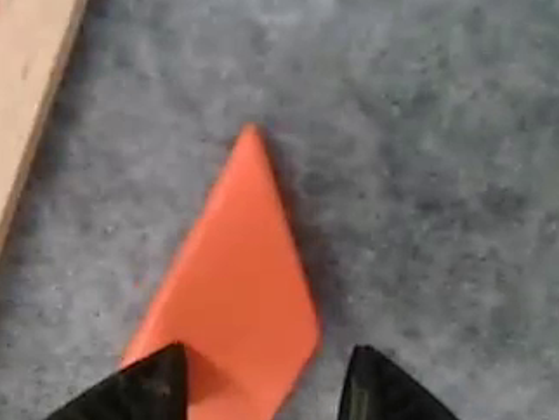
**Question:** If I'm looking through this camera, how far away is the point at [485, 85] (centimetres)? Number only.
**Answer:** 11.1

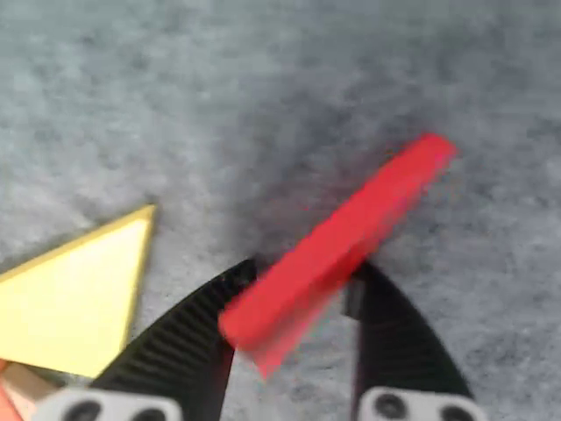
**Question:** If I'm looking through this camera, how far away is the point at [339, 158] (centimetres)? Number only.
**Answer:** 9.7

